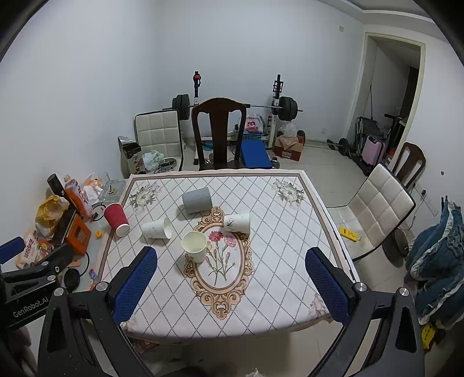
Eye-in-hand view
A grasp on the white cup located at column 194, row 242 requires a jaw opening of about 0.068 meters.
